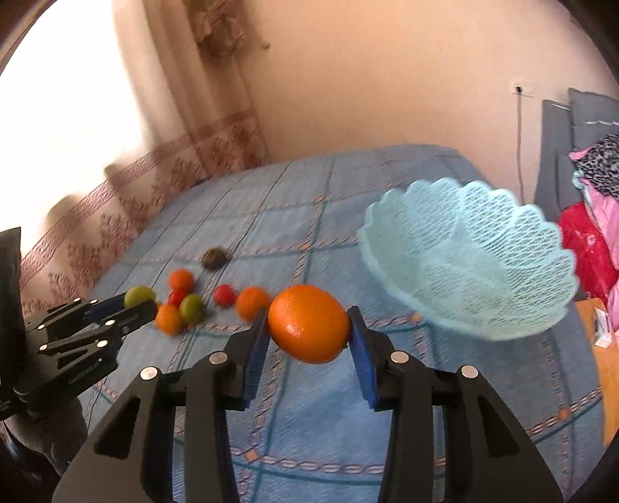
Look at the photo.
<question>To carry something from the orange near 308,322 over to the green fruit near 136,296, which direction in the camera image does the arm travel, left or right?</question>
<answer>Left</answer>
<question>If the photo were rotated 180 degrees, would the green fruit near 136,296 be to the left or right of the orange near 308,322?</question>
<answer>Right</answer>
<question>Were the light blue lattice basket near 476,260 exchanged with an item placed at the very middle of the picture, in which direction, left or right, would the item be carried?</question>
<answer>Right</answer>
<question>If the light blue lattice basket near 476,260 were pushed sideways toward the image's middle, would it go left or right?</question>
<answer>Left</answer>
